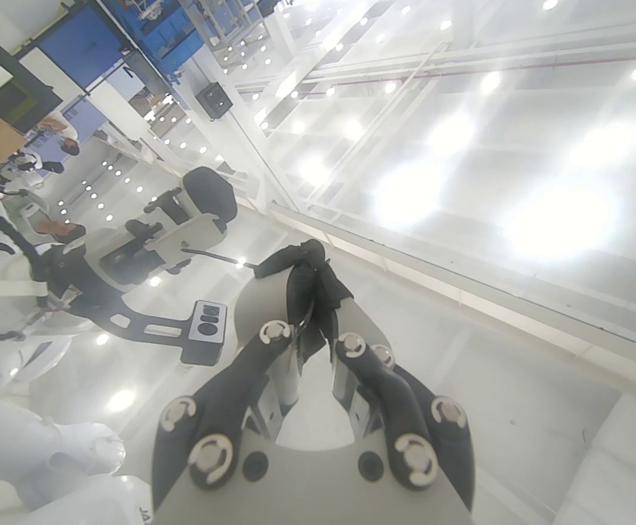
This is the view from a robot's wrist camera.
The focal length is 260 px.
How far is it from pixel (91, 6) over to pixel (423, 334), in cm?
729.5 centimetres.
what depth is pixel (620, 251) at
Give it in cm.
318.4 centimetres.
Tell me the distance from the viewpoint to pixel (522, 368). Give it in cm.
372.6 centimetres.
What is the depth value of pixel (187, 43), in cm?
465.9 centimetres.
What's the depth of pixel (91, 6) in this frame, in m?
4.291 metres.
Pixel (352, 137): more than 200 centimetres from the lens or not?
Yes.
